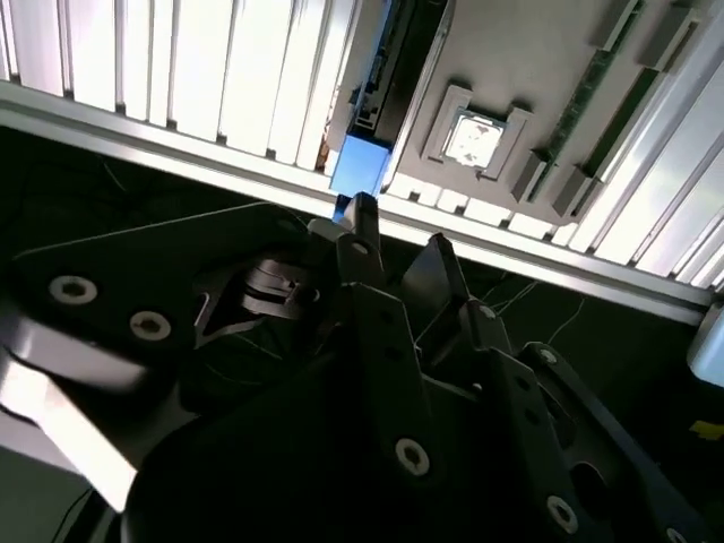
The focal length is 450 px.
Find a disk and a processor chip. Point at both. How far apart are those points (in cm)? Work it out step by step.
Disk: at (360, 170), depth ≈ 19.0 cm
Processor chip: at (470, 136), depth ≈ 31.5 cm
Difference across the image ≈ 9.3 cm
Depth difference = 31.5 - 19.0 = 12.5 cm
Straight-line distance = √(difference across the image² + depth difference²) = √(9.3² + 12.5²) = 15.6 cm
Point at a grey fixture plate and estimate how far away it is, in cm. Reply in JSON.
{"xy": [532, 58], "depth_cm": 29.6}
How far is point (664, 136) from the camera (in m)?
0.33
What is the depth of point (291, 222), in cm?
11.5
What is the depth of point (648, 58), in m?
0.28
